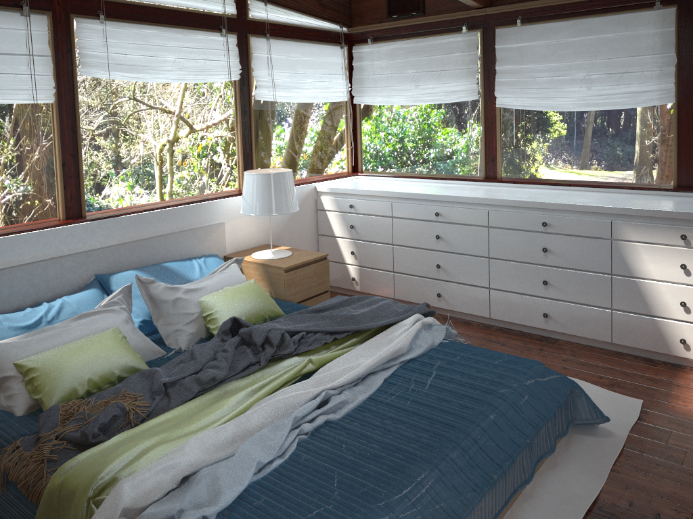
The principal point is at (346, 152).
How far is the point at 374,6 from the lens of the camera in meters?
5.35

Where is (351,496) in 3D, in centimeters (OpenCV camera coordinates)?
(2, 106, 182)

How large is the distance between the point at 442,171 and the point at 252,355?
9.04 feet

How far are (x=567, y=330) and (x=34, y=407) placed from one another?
2946 millimetres

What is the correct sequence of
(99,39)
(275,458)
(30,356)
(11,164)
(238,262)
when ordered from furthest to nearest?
(238,262)
(99,39)
(11,164)
(30,356)
(275,458)

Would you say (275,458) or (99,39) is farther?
(99,39)

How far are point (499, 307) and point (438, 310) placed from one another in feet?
1.66

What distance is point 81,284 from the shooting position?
3.32m

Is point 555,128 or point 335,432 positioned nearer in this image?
point 335,432

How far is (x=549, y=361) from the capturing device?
11.2ft

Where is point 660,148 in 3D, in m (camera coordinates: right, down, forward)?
(2.09, -0.03, 3.93)

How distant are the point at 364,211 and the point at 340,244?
0.39 meters

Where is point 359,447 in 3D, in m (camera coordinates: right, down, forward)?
(0.04, 1.04, 2.08)

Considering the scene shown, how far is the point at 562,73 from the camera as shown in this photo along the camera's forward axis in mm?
4204

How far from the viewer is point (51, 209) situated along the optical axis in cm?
335

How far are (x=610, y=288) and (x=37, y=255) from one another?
3.25m

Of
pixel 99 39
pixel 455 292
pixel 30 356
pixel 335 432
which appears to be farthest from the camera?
pixel 455 292

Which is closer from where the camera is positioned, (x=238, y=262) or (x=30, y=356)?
(x=30, y=356)

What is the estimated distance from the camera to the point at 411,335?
2840mm

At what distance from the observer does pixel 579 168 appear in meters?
4.27

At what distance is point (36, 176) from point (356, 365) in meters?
2.06

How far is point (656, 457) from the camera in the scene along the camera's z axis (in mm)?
2467

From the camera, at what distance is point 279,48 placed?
4721mm
